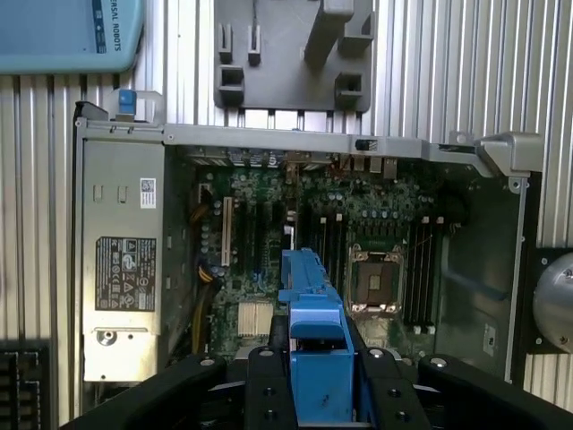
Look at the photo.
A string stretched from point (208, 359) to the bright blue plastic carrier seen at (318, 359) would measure 3.4 cm.
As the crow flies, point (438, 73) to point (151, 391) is 52.0 cm.
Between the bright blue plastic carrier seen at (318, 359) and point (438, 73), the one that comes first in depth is the bright blue plastic carrier seen at (318, 359).
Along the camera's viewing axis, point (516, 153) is 32.0 cm out.
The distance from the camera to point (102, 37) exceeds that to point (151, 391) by 32.6 cm.
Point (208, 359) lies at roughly 10.1 cm from the camera.
